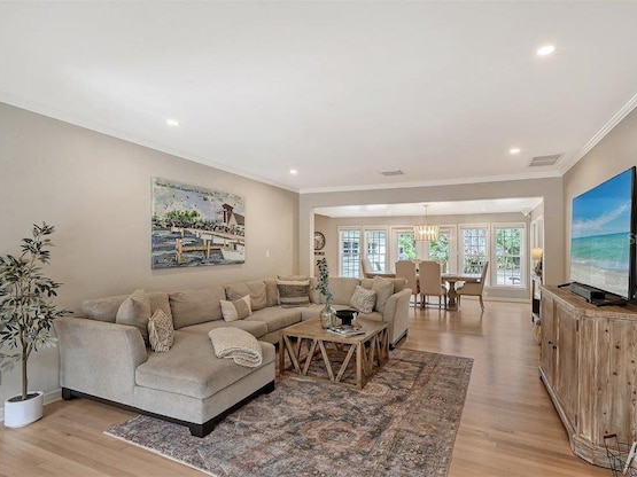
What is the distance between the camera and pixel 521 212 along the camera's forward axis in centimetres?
869

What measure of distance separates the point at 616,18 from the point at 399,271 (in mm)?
6155

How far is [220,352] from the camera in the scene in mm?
2729

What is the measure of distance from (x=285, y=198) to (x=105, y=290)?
142 inches

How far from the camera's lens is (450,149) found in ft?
12.9

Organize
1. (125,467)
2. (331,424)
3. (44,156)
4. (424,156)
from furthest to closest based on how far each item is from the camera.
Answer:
1. (424,156)
2. (44,156)
3. (331,424)
4. (125,467)

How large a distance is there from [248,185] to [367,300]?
2.64m

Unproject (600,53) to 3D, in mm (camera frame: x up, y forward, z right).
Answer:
(1094, 1953, 1668)

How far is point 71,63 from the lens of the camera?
222 cm

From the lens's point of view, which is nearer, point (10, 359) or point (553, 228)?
point (10, 359)

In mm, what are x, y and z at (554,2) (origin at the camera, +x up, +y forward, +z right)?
(1104, 1555, 1108)

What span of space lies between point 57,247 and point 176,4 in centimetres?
247

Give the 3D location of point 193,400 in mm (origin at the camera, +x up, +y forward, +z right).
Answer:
(-1142, 2405, -877)

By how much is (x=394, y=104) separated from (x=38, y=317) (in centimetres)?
318

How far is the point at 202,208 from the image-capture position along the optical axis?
4578 millimetres

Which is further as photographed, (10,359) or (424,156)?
(424,156)

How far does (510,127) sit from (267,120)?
231 centimetres

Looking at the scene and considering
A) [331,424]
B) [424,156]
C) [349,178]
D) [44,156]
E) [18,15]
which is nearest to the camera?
[18,15]

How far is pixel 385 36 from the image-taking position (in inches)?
72.4

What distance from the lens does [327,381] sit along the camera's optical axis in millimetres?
3344

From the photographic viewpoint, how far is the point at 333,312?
3679mm

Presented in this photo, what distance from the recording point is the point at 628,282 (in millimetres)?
2011
